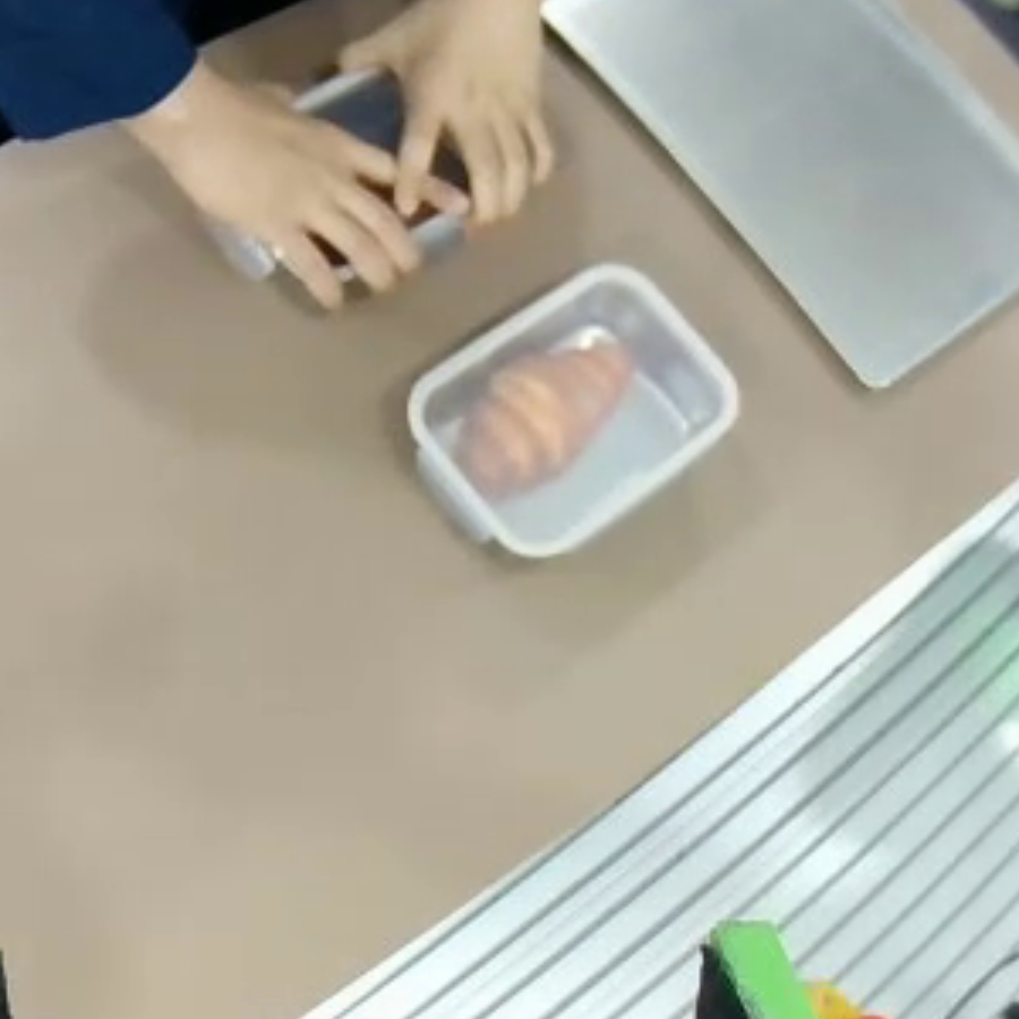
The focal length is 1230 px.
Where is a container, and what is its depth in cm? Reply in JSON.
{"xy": [677, 405], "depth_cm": 78.0}
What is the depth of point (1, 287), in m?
0.772
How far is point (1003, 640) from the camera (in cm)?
91.9
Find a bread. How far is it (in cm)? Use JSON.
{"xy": [541, 405], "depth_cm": 73.5}
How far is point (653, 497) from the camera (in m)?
0.774
